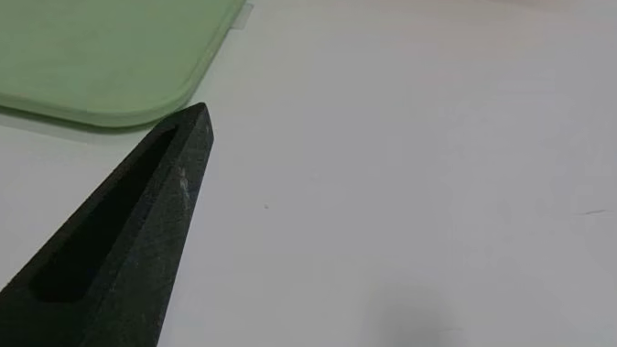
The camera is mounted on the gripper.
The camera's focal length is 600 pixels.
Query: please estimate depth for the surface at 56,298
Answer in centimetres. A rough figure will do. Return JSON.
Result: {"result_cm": 8}
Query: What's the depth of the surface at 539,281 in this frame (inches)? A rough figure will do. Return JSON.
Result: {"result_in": 9}
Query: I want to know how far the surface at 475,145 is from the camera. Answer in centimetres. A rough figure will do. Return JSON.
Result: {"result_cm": 29}
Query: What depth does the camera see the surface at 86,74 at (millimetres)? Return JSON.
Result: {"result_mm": 293}
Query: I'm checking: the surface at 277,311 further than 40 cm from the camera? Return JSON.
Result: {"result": false}
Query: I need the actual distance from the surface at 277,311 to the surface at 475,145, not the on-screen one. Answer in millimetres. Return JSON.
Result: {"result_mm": 140}
